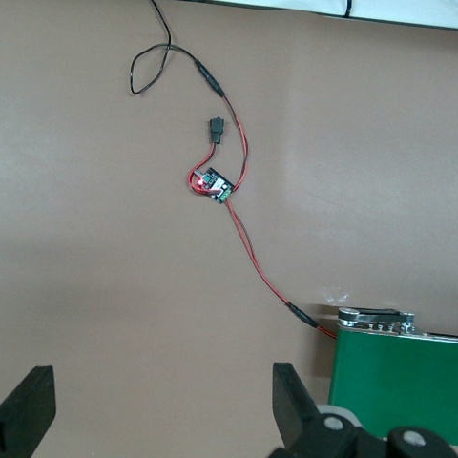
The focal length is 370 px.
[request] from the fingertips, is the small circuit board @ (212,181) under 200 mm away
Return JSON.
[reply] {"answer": false}
